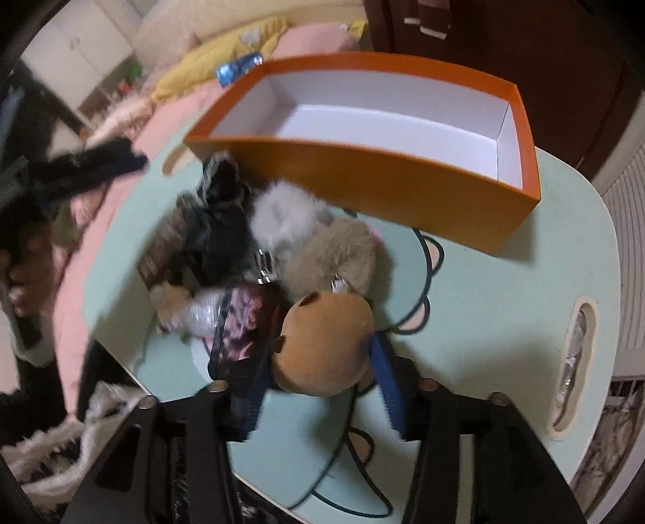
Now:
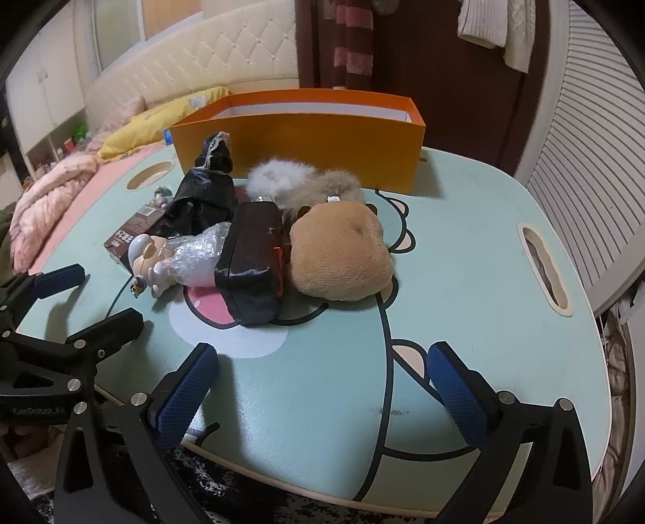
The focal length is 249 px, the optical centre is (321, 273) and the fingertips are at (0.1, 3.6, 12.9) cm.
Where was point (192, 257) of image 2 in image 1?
[198, 320]
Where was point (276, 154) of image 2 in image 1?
[288, 172]
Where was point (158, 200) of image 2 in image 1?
[177, 218]
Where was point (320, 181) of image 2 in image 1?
[321, 241]
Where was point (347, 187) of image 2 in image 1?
[353, 253]
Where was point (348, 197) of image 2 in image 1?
[349, 271]
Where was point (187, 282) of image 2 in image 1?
[199, 335]
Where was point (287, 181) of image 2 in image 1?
[289, 228]
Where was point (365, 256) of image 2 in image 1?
[338, 367]
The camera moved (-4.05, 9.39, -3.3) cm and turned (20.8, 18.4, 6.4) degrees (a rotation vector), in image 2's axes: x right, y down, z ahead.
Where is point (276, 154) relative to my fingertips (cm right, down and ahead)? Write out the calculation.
Match in image 1: (288, 172)
Lens distortion: small
With the camera's turn undone = (288, 172) rotated by (-20.8, -18.4, -6.4) degrees = (199, 272)
Shift in y = 272 - 154 = 118 px
Pixels from centre = 272 - 273 = -1 px
Depth = (focal length * move down - pixels from centre * move ahead) / shift = (249 * 9.39 - (-1) * (-3.3)) / 118 = (2338.11 - 3.3) / 118 = 2334.81 / 118 = 19.8 cm
Right of the camera ≈ -3.9 cm
Down from the camera ≈ -10.5 cm
Offset = (right, down, depth) - fingertips = (-3.9, -10.5, 19.8) - (0.1, 3.6, 12.9) = (-4.0, -14.1, 6.9) cm
Would the fingertips close on that exact spot? no
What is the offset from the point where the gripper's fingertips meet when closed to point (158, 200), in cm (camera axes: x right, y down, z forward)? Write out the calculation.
Match in image 1: (177, 218)
Lens distortion: large, but it has little effect on this depth
With the camera's turn undone = (177, 218) rotated by (-20.8, -18.4, -6.4) degrees = (39, 334)
Shift in y = 334 - 200 = 134 px
Pixels from centre = 334 - 273 = 61 px
Depth = (focal length * move down - pixels from centre * move ahead) / shift = (249 * 9.39 - 61 * (-3.3)) / 134 = (2338.11 - (-201.3)) / 134 = 2539.41 / 134 = 19.0 cm
Right of the camera ≈ -15.3 cm
Down from the camera ≈ -6.8 cm
Offset = (right, down, depth) - fingertips = (-15.3, -6.8, 19.0) - (0.1, 3.6, 12.9) = (-15.4, -10.4, 6.1) cm
Would the fingertips close on that exact spot? no
